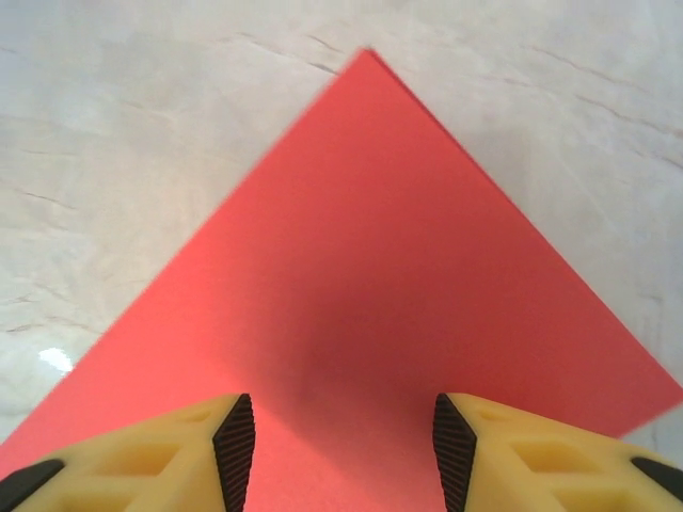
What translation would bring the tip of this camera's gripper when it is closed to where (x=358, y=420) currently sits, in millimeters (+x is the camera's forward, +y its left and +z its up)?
(9, -4, -5)

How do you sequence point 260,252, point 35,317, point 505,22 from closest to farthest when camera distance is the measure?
point 505,22, point 260,252, point 35,317

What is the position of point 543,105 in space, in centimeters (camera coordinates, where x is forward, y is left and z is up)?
(8.1, -4.0, 3.0)

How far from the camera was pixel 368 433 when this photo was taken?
0.102 m

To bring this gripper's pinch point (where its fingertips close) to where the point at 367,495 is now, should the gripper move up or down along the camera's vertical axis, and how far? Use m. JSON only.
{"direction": "down", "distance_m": 0.025}

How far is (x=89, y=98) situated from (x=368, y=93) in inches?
2.85

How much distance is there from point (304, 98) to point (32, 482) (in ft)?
0.272

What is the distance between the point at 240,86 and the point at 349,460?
94mm

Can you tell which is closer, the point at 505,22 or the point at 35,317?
the point at 505,22

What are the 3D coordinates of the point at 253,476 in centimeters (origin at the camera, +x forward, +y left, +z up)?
(11.2, 2.2, -5.9)

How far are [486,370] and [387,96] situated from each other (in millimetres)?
63

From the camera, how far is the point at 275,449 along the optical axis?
109mm

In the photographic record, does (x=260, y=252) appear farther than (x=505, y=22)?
Yes

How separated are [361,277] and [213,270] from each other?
1.48 inches

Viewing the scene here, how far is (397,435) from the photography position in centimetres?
10.0

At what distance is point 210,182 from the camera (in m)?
0.101

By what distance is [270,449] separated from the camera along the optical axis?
0.360 feet

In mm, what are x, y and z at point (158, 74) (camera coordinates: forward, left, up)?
(100, 43, 44)

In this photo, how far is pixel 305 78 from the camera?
92 mm

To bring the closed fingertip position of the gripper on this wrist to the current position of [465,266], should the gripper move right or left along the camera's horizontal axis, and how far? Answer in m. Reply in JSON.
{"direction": "right", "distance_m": 0.026}

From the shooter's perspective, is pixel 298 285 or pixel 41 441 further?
pixel 41 441

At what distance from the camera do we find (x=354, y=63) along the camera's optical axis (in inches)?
3.48

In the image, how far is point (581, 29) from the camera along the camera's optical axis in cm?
7.7

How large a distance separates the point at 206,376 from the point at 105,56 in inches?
3.35

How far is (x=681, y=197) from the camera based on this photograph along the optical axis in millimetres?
78

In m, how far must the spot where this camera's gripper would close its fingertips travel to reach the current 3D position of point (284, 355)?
0.021

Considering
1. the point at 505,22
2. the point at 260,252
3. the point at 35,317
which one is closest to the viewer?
the point at 505,22
